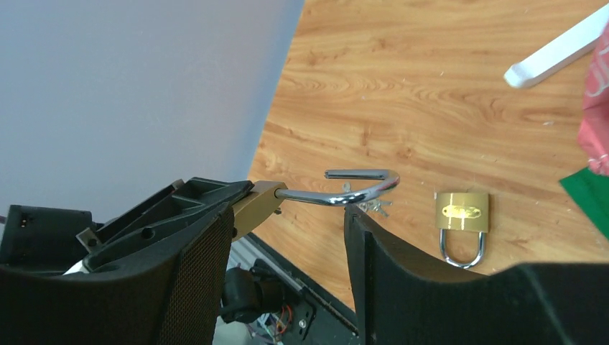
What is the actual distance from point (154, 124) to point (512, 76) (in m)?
0.659

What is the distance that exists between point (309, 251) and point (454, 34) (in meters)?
0.449

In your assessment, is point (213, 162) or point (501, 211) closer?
point (501, 211)

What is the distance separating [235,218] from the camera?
0.204m

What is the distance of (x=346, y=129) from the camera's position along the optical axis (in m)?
0.596

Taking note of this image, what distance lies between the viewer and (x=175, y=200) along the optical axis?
252 mm

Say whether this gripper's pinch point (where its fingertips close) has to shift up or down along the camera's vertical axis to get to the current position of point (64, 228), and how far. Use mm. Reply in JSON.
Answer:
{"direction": "down", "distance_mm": 31}

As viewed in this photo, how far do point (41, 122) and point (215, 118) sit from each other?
334 mm

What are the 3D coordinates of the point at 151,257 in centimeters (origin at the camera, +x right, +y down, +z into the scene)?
(-4.0, 2.3, 8.3)

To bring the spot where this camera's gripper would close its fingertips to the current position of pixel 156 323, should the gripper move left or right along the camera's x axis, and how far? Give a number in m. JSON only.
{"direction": "left", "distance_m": 0.027}

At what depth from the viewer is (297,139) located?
27.24 inches

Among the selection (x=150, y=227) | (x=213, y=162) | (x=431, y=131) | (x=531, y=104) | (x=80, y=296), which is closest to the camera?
(x=80, y=296)

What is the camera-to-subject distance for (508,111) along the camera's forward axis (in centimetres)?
40.4

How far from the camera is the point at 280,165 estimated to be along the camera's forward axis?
2.359ft

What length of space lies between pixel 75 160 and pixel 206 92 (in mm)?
303

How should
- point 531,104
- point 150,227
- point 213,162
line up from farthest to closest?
point 213,162, point 531,104, point 150,227

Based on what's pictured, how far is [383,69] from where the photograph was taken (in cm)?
56.3

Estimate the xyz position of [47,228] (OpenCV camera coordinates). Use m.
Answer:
(-0.213, 0.048, 0.256)

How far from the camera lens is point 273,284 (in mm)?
601

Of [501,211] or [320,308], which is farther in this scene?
[320,308]

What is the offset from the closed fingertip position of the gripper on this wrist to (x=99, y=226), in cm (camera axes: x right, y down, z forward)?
(-18.5, 3.3, 14.0)

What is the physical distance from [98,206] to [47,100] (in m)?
0.229

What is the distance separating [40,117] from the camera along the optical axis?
1.826 ft

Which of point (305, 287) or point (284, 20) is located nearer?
point (305, 287)

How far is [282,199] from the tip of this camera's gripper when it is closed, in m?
0.064

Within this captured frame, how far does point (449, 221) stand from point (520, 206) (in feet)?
0.273

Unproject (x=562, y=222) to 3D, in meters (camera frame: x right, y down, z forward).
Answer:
(0.293, 0.058, 0.344)
